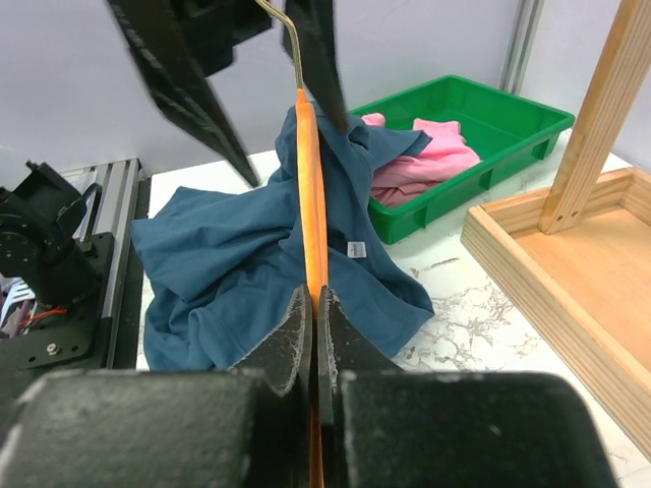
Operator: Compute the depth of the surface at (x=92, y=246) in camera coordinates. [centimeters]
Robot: 50.8
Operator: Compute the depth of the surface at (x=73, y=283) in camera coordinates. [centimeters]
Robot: 42.8
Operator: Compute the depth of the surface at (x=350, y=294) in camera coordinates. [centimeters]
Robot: 33.7
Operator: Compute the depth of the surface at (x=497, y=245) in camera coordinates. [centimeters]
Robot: 41.6
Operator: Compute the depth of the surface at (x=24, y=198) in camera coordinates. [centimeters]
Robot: 35.9
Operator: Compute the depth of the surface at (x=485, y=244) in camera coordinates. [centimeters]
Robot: 43.6
